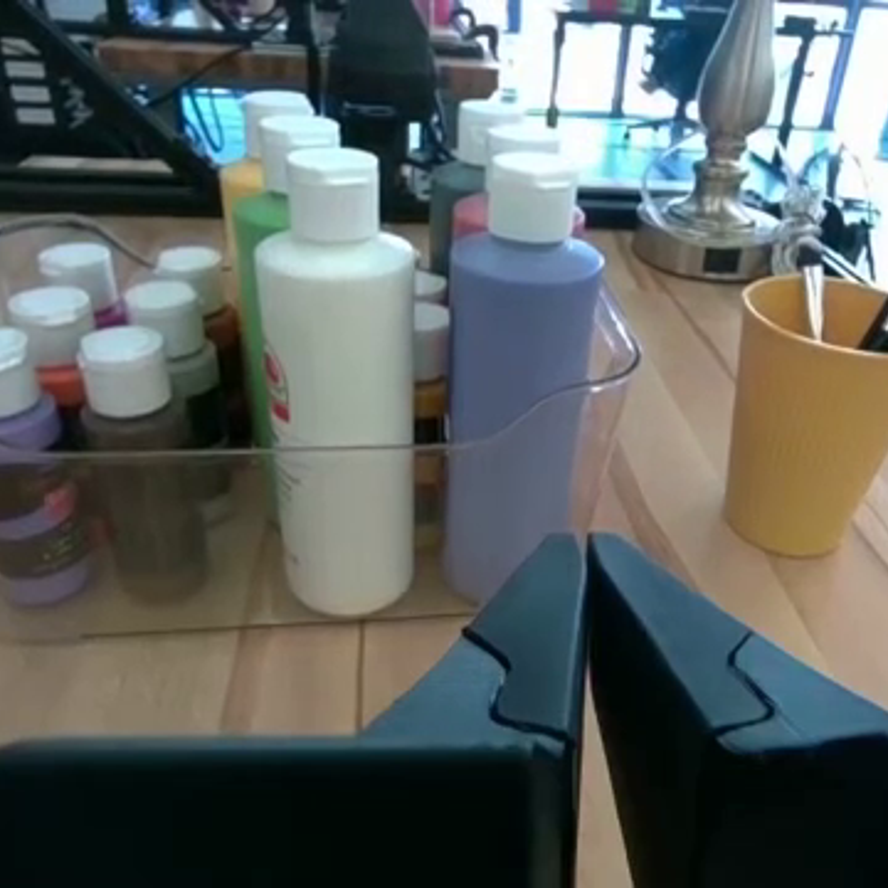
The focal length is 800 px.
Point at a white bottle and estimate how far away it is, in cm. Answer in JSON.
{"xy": [334, 267], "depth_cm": 22.9}
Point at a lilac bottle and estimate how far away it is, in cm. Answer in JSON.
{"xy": [524, 270], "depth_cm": 24.3}
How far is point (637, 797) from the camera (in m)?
0.081
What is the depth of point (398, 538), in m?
0.286
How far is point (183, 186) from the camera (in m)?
0.705
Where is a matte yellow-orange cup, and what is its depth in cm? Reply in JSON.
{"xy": [827, 395], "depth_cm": 30.2}
